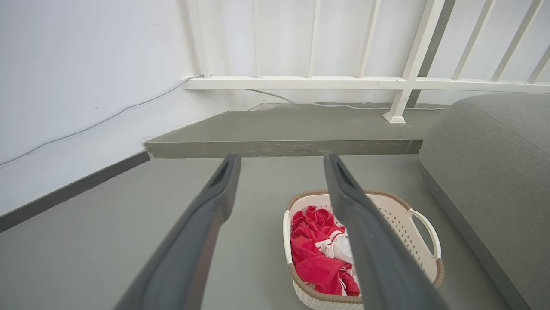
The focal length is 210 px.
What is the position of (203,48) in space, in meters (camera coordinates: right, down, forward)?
(-0.250, -0.344, 0.724)

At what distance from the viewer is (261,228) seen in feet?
1.893

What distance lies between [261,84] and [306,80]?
0.569ft

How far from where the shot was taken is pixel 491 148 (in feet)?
1.408

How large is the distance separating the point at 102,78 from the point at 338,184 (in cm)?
76.3

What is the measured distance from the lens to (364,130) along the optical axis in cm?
85.2

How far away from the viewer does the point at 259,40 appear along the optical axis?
2.385ft

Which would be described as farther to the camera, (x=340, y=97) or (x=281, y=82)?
(x=340, y=97)

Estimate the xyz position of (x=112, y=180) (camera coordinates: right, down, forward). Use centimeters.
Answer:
(-57.9, 12.2, 71.8)

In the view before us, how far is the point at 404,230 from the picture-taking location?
46.6cm

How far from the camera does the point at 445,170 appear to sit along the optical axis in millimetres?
541

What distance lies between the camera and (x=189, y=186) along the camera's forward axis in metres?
0.701

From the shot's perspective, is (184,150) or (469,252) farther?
(184,150)

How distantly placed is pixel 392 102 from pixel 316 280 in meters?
1.028

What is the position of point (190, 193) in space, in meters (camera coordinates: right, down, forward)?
(-0.277, 0.153, 0.679)

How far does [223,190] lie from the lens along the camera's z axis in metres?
0.083

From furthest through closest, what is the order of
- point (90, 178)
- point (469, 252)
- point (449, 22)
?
point (449, 22), point (90, 178), point (469, 252)

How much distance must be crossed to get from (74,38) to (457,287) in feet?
3.675

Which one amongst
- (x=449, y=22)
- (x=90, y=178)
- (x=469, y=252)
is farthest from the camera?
(x=449, y=22)

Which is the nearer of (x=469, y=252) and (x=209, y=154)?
(x=469, y=252)

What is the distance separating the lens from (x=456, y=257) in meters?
0.496

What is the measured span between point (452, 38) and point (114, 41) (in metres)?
1.308

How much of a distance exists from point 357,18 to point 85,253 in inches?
49.41
